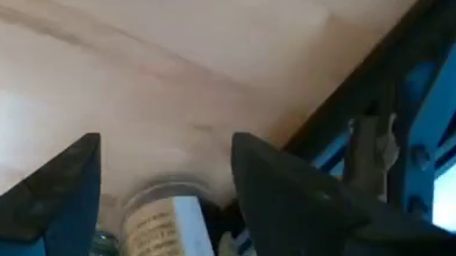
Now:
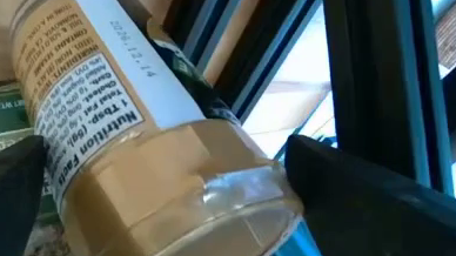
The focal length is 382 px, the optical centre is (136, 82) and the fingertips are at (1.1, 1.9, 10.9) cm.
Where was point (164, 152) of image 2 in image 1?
out of view
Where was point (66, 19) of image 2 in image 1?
[165, 225]
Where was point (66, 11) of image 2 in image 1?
[166, 217]
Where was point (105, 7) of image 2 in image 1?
[193, 222]
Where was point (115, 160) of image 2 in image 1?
out of view
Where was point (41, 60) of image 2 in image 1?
[142, 250]
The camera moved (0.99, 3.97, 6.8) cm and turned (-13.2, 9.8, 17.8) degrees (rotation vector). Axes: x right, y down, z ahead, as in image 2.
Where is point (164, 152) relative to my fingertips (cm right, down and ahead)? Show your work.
In image 1: out of view, so can't triangulate
Depth by eye ≈ 8.8 cm
Right of the camera = (x − centre x) × depth ÷ focal length = (164 − 136) × 8.8 ÷ 382 = 0.6 cm
Down from the camera = (y − centre y) × depth ÷ focal length = (152 − 82) × 8.8 ÷ 382 = 1.6 cm
Offset = (right, down, depth) − fingertips = (0.6, 1.6, 8.8) − (1.1, 1.9, 10.9) = (-0.5, -0.3, -2.1) cm
If I closed now, would that point be between the fingertips? yes
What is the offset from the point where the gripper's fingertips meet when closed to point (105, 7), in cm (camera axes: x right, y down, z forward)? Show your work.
In image 1: (193, 222)
Lens distortion: small
Corrected for the turn = (193, 222) rotated by (13.2, -9.8, -17.8) degrees = (151, 116)
Shift in y = 116 − 7 = 109 px
Pixels from centre = 116 − 82 = 34 px
Depth = (focal length × move down − pixels from centre × move ahead) ÷ shift = (382 × 3.97 − 34 × 6.8) ÷ 109 = (1516.54 − 231.2) ÷ 109 = 1285.34 ÷ 109 = 11.8 cm
Right of the camera = (x − centre x) × depth ÷ focal length = (105 − 136) × 11.8 ÷ 382 = -1.0 cm
Down from the camera = (y − centre y) × depth ÷ focal length = (7 − 82) × 11.8 ÷ 382 = -2.3 cm
Offset = (right, down, depth) − fingertips = (-1.0, -2.3, 11.8) − (1.1, 1.9, 10.9) = (-2.1, -4.2, 0.9) cm
If I closed now, would that point be between the fingertips? no
